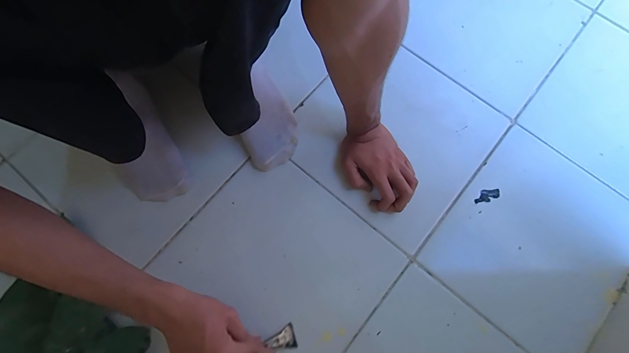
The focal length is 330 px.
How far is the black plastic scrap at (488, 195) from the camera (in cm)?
53.0
